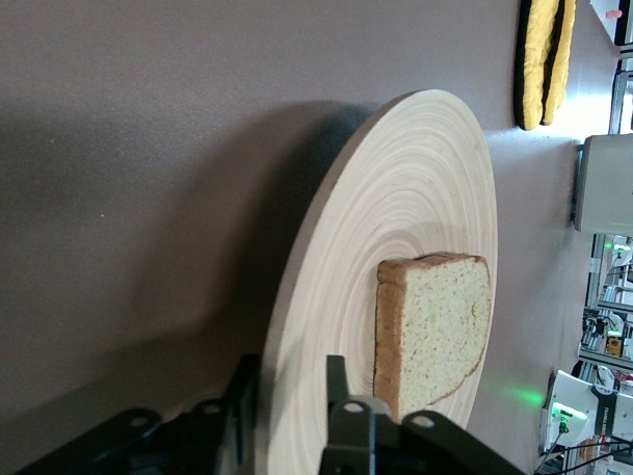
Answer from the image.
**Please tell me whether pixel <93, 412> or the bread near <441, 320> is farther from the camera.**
the bread near <441, 320>

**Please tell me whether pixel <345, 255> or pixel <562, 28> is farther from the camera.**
pixel <562, 28>

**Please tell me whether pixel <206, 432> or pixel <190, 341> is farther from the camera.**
pixel <190, 341>

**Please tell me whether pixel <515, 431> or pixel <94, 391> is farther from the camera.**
pixel <515, 431>

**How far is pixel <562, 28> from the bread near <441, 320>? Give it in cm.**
52.1 centimeters

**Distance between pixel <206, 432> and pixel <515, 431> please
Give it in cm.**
85.2 centimeters

